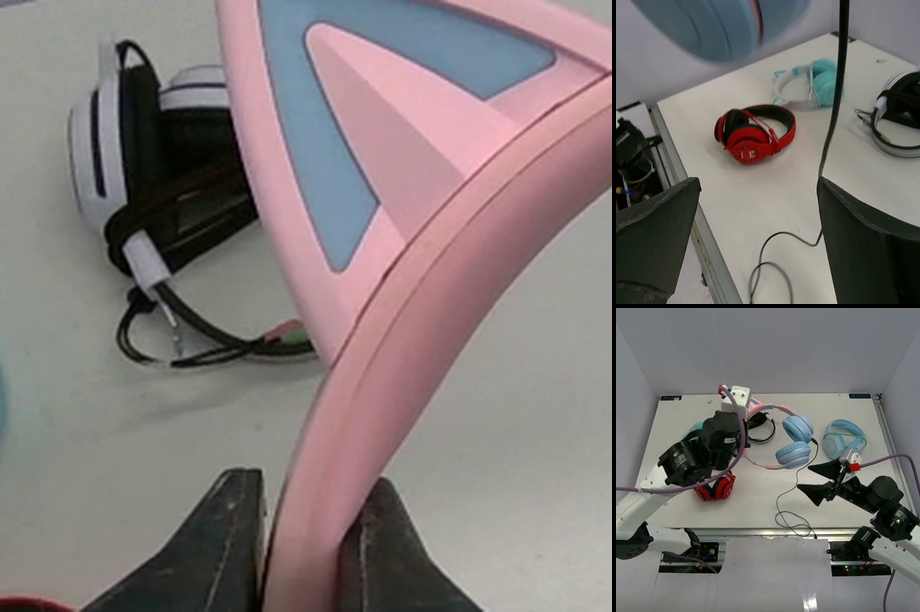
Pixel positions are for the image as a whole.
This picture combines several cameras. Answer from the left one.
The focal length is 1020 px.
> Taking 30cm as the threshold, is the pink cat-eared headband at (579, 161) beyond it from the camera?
no
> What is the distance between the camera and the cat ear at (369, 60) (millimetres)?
121mm from the camera.
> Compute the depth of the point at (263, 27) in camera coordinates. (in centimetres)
12.2cm from the camera.
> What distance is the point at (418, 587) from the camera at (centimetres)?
Roughly 9.6cm from the viewpoint.
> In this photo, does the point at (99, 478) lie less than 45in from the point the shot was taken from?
yes
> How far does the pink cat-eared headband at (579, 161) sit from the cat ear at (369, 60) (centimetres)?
Approximately 2.7cm.
